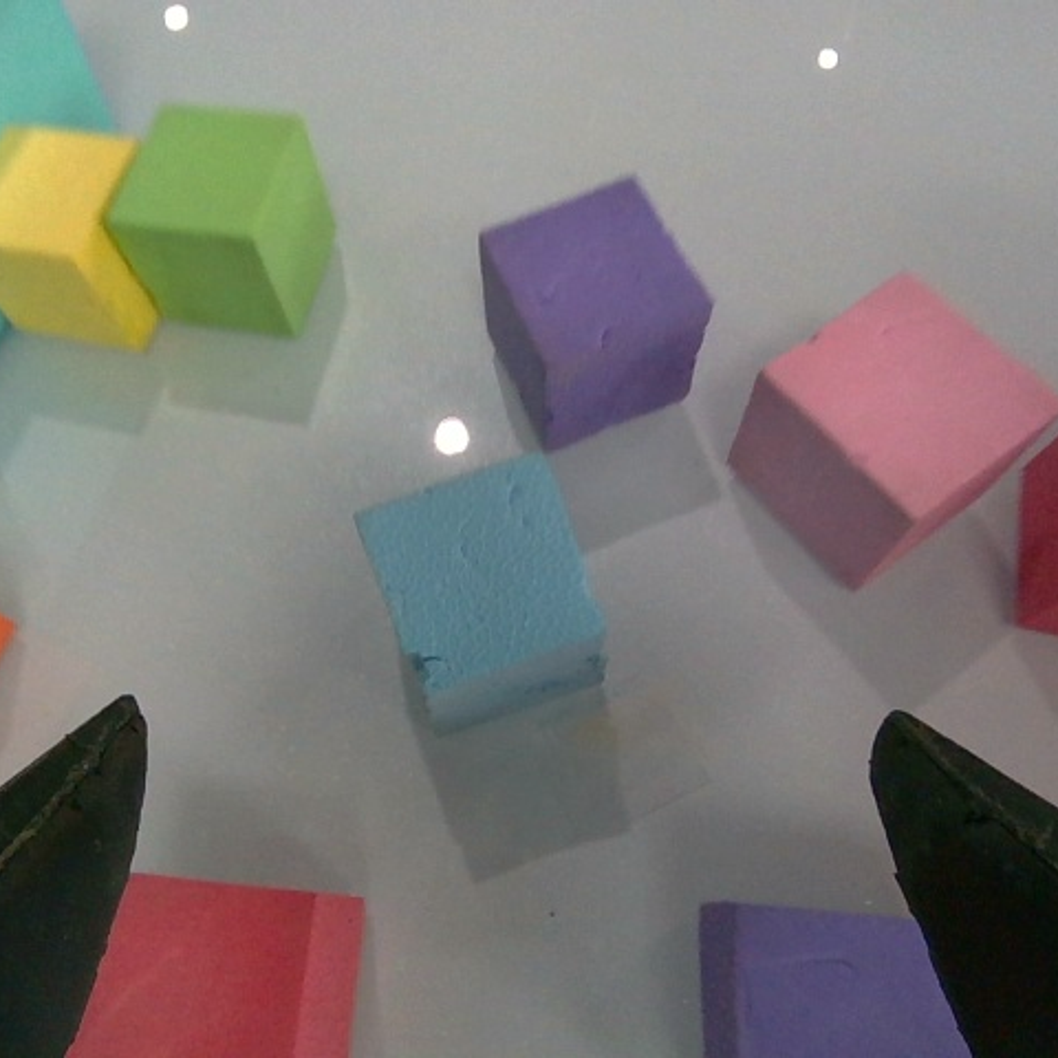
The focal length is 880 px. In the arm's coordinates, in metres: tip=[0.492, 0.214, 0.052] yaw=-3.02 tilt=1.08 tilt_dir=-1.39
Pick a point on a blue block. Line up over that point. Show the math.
Blue block: at (477, 563)
Spot straight below the gripper: (525, 947)
Offset right in the image ~ -0.009 m
Offset up in the image ~ 0.089 m
Image right, in the arm's axes = (cos(yaw), sin(yaw)) = (cos(-3.02), sin(-3.02)) = (-0.993, -0.121)
Image up, in the arm's axes = (-sin(yaw), cos(yaw)) = (0.121, -0.993)
Move = offset right * image right + offset up * image up = -0.009 * (-0.993, -0.121) + 0.089 * (0.121, -0.993) = (0.020, -0.087) m
New position = tip + move = (0.492, 0.214) + (0.020, -0.087) = (0.512, 0.127) m
Length of the move = sqrt(0.020**2 + (-0.087)**2) = 0.089 m
Already lined up (within 0.02 m)? 0.089 >= 0.02, so no
